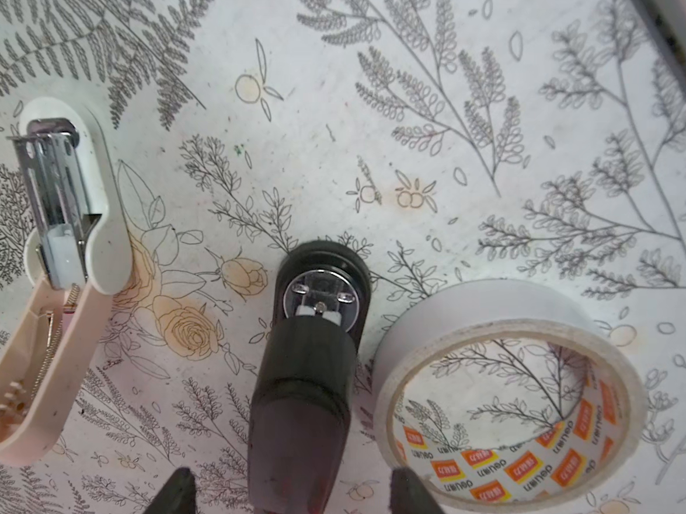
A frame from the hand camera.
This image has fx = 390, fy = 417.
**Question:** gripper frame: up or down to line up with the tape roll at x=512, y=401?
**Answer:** Down

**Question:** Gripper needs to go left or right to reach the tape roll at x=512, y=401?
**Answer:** Right

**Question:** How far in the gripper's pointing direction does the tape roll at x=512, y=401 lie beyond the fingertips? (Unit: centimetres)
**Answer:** 6.1 centimetres

